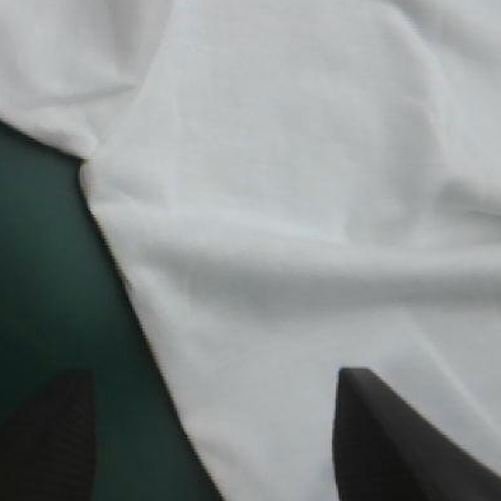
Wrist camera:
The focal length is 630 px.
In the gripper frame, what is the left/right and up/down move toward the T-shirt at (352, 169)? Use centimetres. right: 4.6 cm; up: 2.2 cm
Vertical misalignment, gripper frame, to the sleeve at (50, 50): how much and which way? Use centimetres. up: 6.1 cm
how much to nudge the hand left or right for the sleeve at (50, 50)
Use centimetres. left: 4.7 cm
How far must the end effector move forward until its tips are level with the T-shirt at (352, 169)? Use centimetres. 10.4 cm
